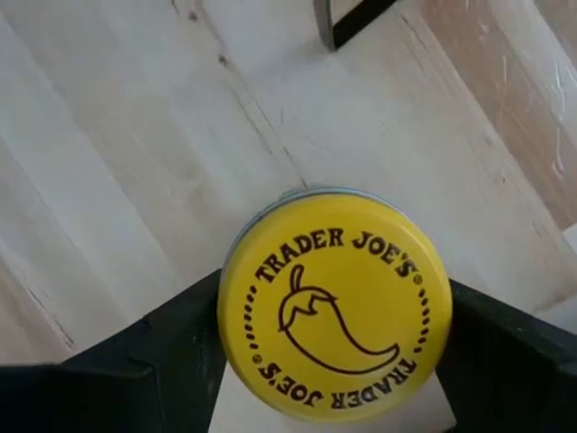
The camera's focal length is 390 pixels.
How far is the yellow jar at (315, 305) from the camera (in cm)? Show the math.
True size ≈ 4.8 cm
Endpoints: (219, 305), (451, 305)
Size in the image = 451 − 219 = 232 px
Depth = focal length × true size ÷ size in the image = 390 × 4.8 ÷ 232 = 8.1 cm
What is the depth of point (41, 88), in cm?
21.4
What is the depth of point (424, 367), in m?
0.081
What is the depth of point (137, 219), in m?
0.216
